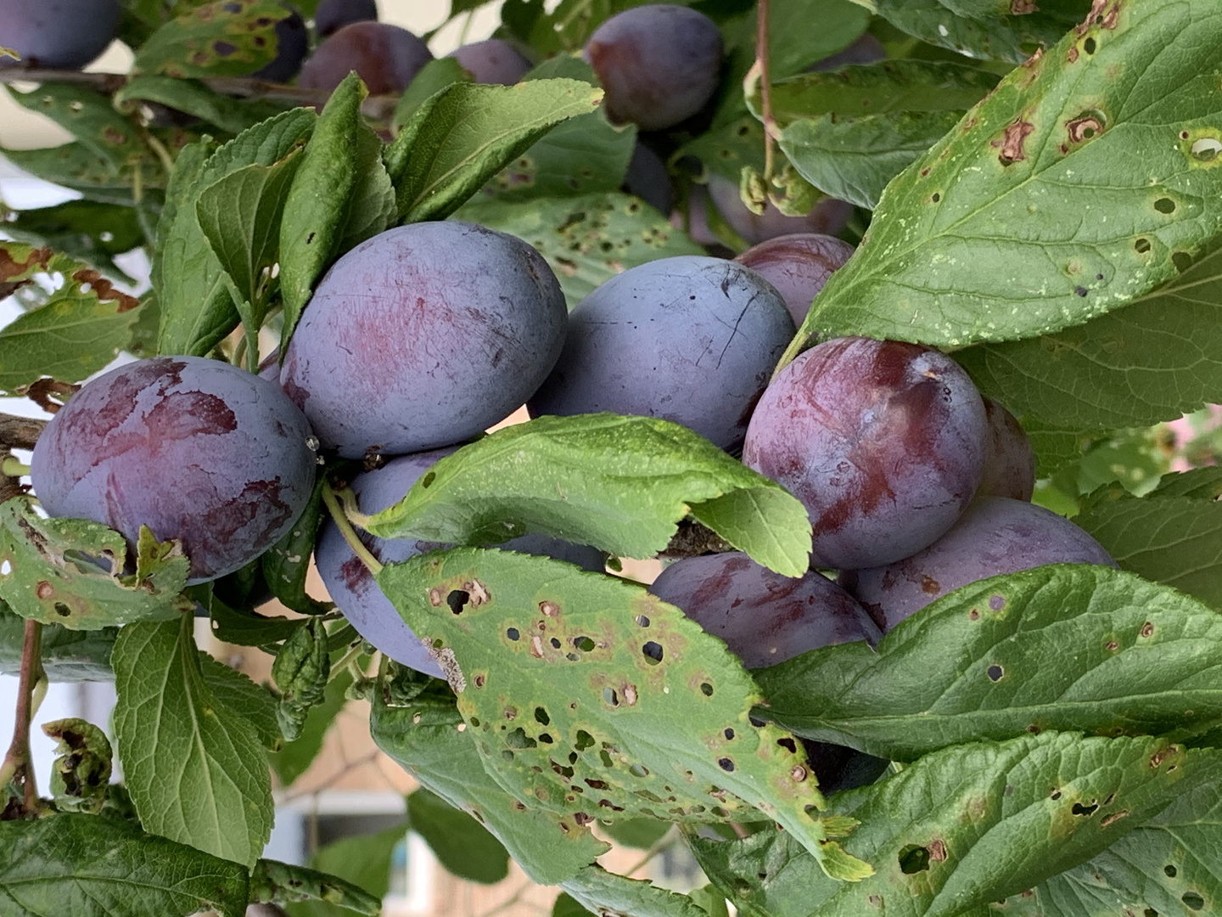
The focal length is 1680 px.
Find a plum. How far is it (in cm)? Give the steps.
Pixel: (180, 460)
Edges: (38, 441), (311, 477)
Apparent size = √((311 − 38)² + (477 − 441)²) = 275 px
Physical size ≈ 4.4 cm
Distance = focal length × physical size / apparent size = 1680 × 4.4 / 275 = 26.9 cm
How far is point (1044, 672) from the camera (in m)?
0.25
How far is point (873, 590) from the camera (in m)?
0.28
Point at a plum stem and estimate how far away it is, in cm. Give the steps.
Pixel: (349, 530)
Edges: (322, 482), (377, 575)
Apparent size = √((377 − 322)² + (575 − 482)²) = 108 px
Physical size ≈ 1.8 cm
Distance = focal length × physical size / apparent size = 1680 × 1.8 / 108 = 28.0 cm
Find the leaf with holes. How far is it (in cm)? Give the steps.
Pixel: (605, 698)
Edges: (385, 570), (869, 867)
Apparent size = √((869 − 385)² + (867 − 570)²) = 568 px
Physical size ≈ 8.4 cm
Distance = focal length × physical size / apparent size = 1680 × 8.4 / 568 = 24.8 cm
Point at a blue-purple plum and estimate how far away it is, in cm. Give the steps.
Pixel: (423, 339)
Edges: (294, 402), (555, 277)
Apparent size = √((555 − 294)² + (402 − 277)²) = 289 px
Physical size ≈ 4.7 cm
Distance = focal length × physical size / apparent size = 1680 × 4.7 / 289 = 27.3 cm
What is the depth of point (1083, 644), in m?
0.25
